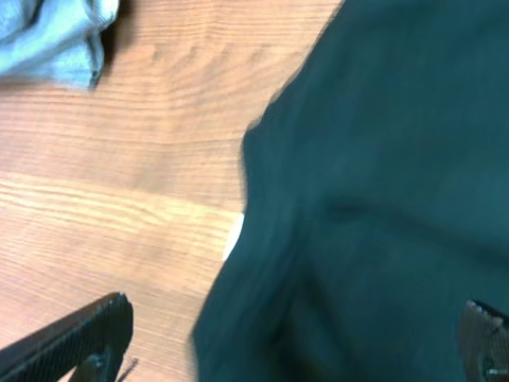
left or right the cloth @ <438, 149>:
right
